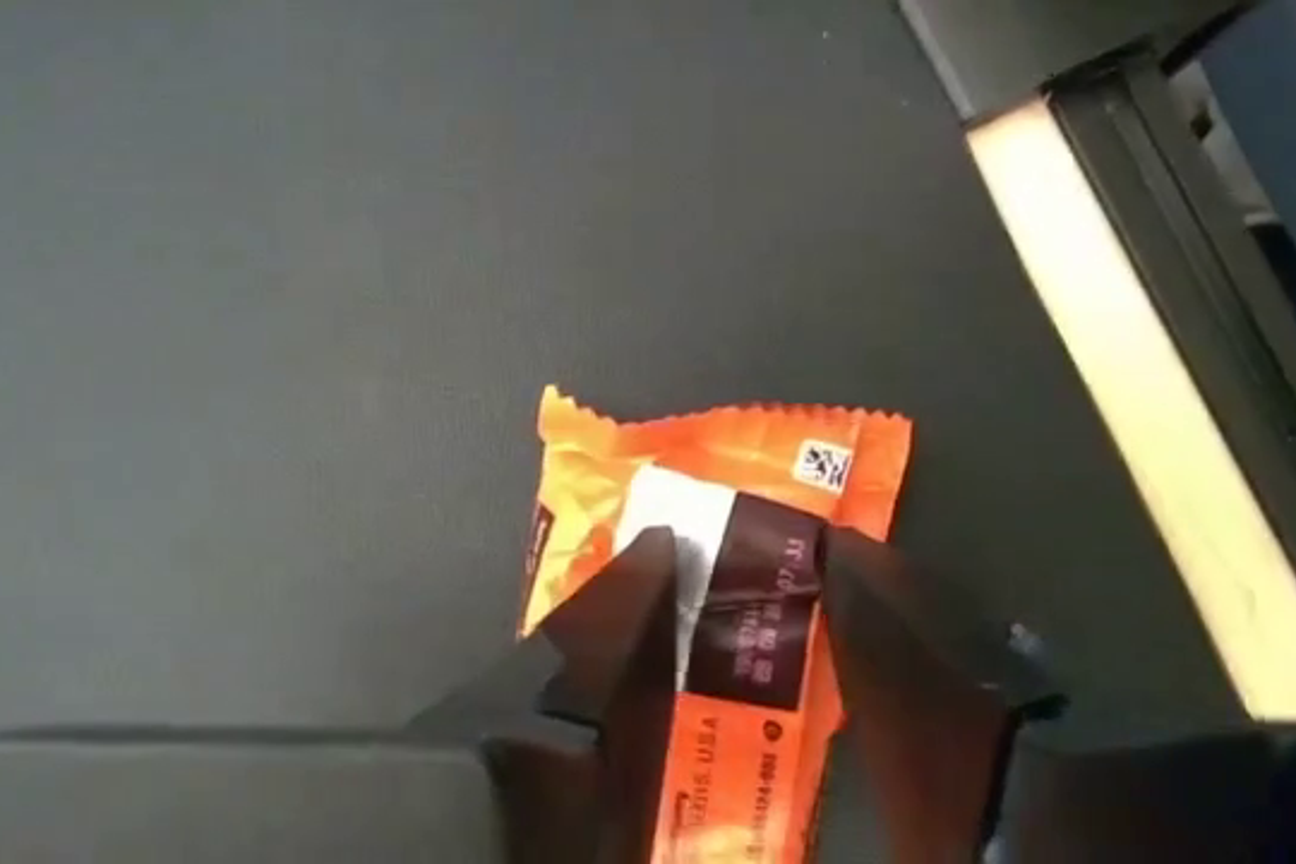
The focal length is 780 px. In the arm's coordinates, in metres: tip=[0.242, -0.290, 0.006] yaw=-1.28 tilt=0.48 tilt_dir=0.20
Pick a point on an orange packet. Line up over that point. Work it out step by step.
Orange packet: at (718, 490)
Where the gripper would land: (747, 575)
Error right in the image ~ -0.005 m
Error up in the image ~ 0.012 m
Image right, in the arm's axes = (cos(yaw), sin(yaw)) = (cos(-1.28), sin(-1.28)) = (0.287, -0.958)
Image up, in the arm's axes = (-sin(yaw), cos(yaw)) = (0.958, 0.287)
Move = error right * image right + error up * image up = -0.005 * (0.287, -0.958) + 0.012 * (0.958, 0.287) = (0.010, 0.008) m
New position = tip + move = (0.242, -0.290) + (0.010, 0.008) = (0.252, -0.282) m
Distance to move = sqrt(0.010**2 + 0.008**2) = 0.013 m
Lined up to begin with (within 0.02 m)? 0.013 < 0.02, so yes
